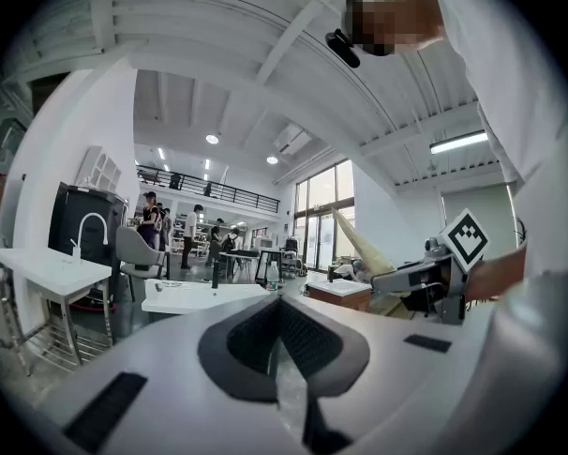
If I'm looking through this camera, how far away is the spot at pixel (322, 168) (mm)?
5858 millimetres.
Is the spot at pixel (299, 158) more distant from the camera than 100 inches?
Yes.
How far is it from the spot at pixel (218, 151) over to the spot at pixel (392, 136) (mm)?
6401 millimetres.
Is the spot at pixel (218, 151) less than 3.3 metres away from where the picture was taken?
No.
